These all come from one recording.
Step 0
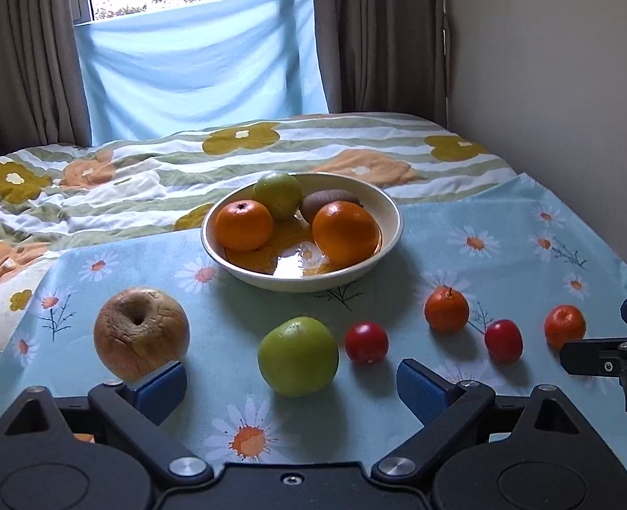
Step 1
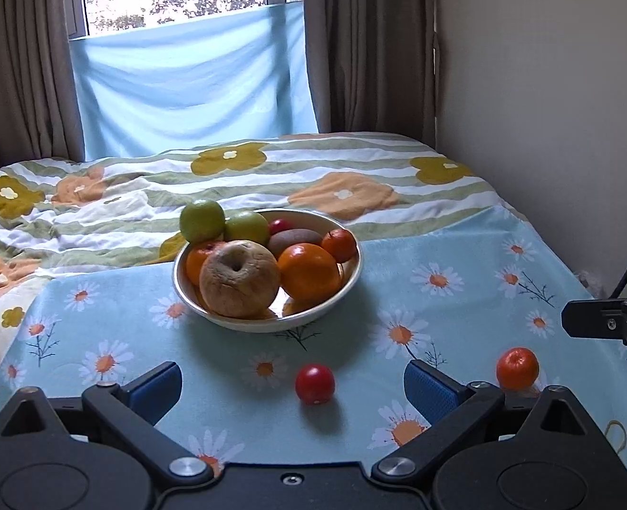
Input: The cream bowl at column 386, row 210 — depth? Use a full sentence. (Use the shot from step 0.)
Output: The image puts the cream bowl at column 386, row 210 at a depth of 37.2 cm.
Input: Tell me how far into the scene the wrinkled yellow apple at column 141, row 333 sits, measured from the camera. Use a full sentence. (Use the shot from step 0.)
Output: The image puts the wrinkled yellow apple at column 141, row 333 at a depth of 21.3 cm.
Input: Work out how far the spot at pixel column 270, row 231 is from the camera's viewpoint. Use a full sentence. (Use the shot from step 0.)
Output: The estimated depth of the spot at pixel column 270, row 231 from the camera is 35.4 cm.
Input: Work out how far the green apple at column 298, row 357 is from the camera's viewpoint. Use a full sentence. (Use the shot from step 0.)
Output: The green apple at column 298, row 357 has a depth from the camera of 21.2 cm.
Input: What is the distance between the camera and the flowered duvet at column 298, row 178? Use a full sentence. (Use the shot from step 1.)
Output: The flowered duvet at column 298, row 178 sits 106.3 cm from the camera.
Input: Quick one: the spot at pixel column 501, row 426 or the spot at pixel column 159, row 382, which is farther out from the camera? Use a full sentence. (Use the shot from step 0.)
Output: Depth comparison of the spot at pixel column 159, row 382 and the spot at pixel column 501, row 426: the farther is the spot at pixel column 159, row 382.
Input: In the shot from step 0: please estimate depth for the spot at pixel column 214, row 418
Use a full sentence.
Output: The spot at pixel column 214, row 418 lies at roughly 22.0 cm from the camera.
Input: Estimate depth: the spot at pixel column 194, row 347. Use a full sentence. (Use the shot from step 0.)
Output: The z-distance from the camera to the spot at pixel column 194, row 347 is 27.1 cm.
